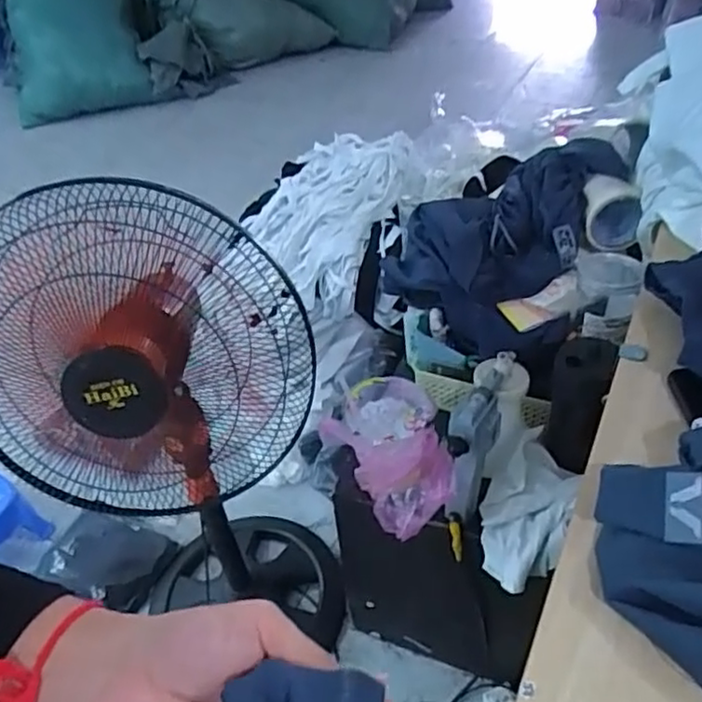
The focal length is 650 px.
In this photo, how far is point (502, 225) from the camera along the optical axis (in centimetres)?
96.9

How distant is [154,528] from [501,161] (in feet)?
3.49

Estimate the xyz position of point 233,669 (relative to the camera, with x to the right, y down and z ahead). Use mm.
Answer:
(-54, 146, 299)

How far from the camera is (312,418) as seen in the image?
1480 millimetres

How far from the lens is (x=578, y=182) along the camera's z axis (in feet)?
3.45

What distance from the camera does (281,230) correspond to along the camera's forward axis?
4.879 ft

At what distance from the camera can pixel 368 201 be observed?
1422 mm

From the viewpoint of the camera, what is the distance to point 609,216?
98.2 cm

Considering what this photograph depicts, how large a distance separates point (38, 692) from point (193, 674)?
0.08 metres

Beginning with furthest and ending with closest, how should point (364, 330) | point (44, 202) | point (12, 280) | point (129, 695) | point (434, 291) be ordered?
point (364, 330) → point (434, 291) → point (12, 280) → point (44, 202) → point (129, 695)

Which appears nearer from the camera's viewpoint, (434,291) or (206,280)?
(206,280)

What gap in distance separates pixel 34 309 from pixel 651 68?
0.97 meters

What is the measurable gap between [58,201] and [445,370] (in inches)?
24.14

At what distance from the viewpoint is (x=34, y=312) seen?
2.723 ft

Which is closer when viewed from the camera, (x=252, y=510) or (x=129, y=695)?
(x=129, y=695)

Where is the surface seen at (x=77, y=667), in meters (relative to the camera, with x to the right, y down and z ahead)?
(-0.130, 0.150, 0.309)

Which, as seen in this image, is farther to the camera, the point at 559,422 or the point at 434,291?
the point at 434,291

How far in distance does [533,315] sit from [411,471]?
307 millimetres

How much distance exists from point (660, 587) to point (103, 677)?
0.34 m

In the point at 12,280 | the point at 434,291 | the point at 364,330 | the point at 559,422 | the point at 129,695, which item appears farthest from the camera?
the point at 364,330

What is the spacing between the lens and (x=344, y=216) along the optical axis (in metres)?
1.42

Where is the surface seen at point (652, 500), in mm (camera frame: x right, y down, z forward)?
(214, 106, 463)

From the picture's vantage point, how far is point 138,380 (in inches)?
27.74
